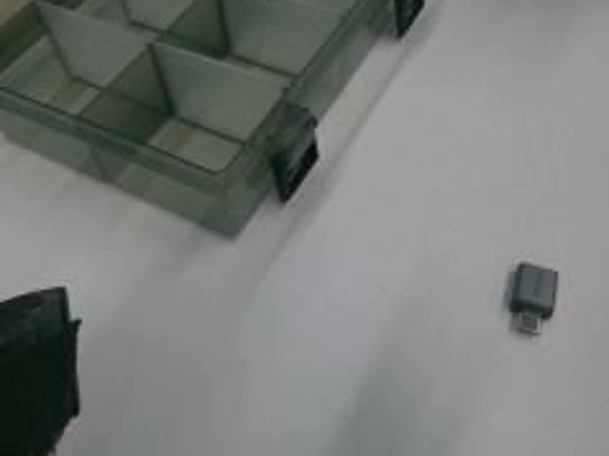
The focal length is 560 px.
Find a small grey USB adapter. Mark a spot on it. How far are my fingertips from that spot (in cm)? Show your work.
Where the fingertips would meet: at (344, 308), depth ~ 11.4 cm
Small grey USB adapter: at (536, 277), depth ~ 20.4 cm
Forward = object depth - fingertip depth = 20.4 - 11.4 = 9.0 cm
Right of the fingertips ~ 7.8 cm
Down from the fingertips ~ -0.5 cm
Total distance = sqrt(forward**2 + right**2 + down**2) = sqrt(9.0**2 + 7.8**2 + (-0.5)**2) = 11.9 cm
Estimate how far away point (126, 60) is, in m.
0.241
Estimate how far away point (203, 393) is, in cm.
19.4
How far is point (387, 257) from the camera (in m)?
0.219
